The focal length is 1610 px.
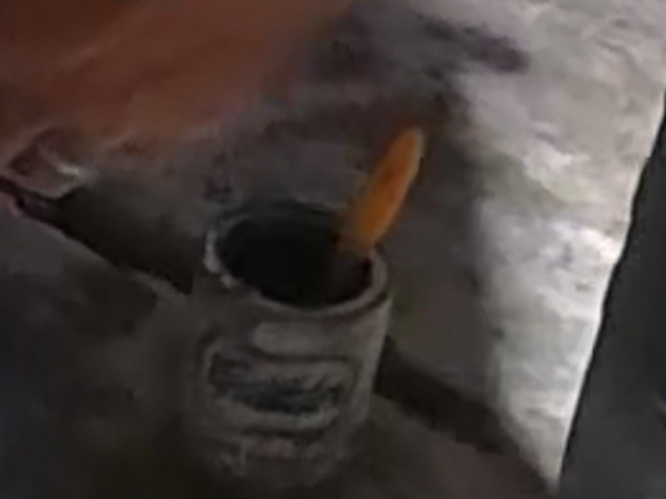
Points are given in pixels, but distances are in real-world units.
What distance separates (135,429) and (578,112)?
66.2cm

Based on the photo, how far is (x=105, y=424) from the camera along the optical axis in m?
0.916

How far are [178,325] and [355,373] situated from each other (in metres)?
0.154

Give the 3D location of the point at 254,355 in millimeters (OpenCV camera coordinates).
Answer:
(-39, 52, 794)

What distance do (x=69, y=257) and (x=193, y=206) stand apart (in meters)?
0.127

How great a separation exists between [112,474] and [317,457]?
130 mm

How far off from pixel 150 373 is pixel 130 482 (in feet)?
0.212

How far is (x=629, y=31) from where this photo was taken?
1.476m

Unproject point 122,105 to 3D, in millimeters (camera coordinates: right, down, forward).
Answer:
(-54, -37, 407)

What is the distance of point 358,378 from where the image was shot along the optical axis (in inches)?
33.08

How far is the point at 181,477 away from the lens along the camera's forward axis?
918 mm

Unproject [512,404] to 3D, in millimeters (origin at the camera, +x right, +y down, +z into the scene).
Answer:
(108, 93, 990)

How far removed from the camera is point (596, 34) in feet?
4.840

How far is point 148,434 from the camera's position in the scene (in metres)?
0.921

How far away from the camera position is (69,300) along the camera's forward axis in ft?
3.418

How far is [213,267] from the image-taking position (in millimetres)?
850

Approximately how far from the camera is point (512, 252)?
1177 millimetres
